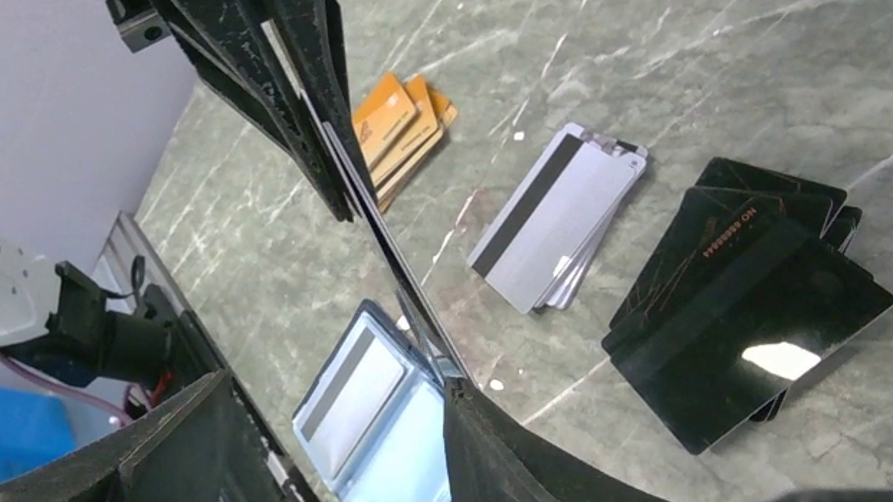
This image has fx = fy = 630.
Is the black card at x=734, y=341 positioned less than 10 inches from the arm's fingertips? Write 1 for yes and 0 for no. 1
